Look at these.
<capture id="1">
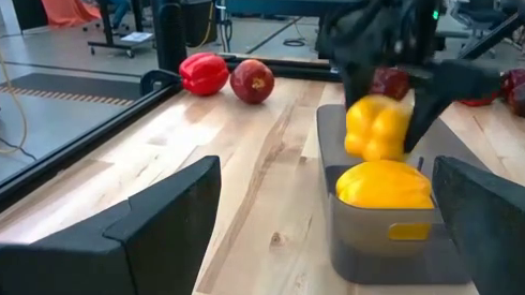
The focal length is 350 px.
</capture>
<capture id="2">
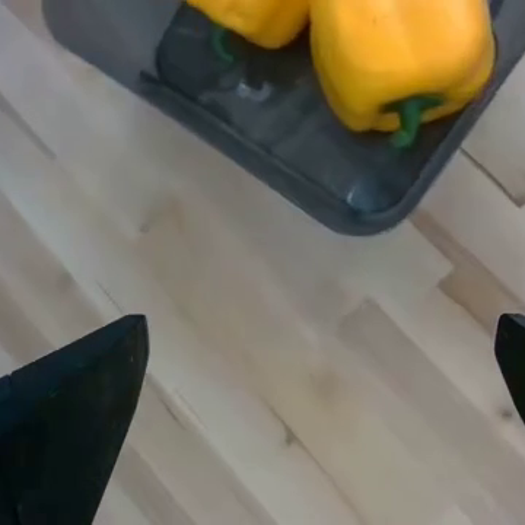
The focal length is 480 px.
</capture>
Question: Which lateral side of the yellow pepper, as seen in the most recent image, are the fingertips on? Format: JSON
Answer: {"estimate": "left"}

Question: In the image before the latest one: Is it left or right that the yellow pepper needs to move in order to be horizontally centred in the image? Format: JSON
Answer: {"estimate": "left"}

